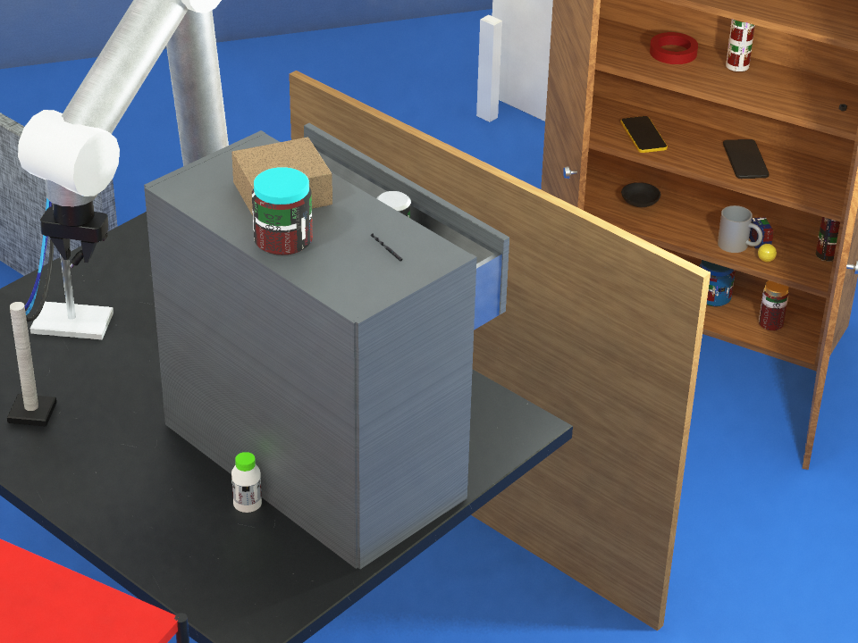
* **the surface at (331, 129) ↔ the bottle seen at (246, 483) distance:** 1.1 metres.
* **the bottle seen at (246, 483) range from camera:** 2.9 metres.
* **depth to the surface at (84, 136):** 2.7 metres.
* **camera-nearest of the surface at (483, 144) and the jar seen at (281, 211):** The jar seen at (281, 211).
